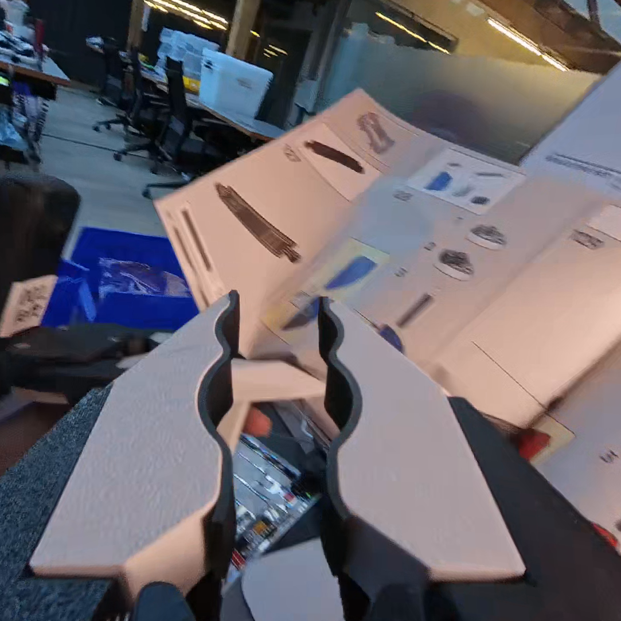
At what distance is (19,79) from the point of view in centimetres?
245.4

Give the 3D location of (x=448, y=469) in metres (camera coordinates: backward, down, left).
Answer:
(-0.077, 0.027, -0.023)

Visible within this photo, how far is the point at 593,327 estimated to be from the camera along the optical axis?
234 mm

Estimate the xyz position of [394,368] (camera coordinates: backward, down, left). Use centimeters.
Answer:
(-10.2, 1.3, -1.8)

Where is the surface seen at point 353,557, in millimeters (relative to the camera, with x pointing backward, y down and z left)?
(-71, 40, -6)

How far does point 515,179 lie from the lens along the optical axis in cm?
28.7

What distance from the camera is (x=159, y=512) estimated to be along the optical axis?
0.066 metres

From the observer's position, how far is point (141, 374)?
3.78 inches

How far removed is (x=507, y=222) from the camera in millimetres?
267

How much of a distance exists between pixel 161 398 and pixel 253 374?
0.130m

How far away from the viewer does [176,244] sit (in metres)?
0.228

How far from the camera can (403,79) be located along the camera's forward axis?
5151mm

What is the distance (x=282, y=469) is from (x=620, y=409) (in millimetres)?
352

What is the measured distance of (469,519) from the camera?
0.069 metres
